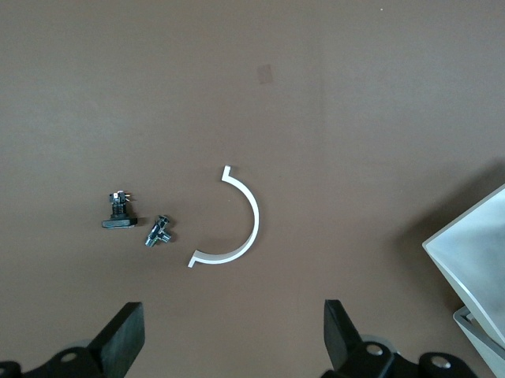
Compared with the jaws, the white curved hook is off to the left.
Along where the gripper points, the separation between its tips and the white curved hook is 38.9 cm.
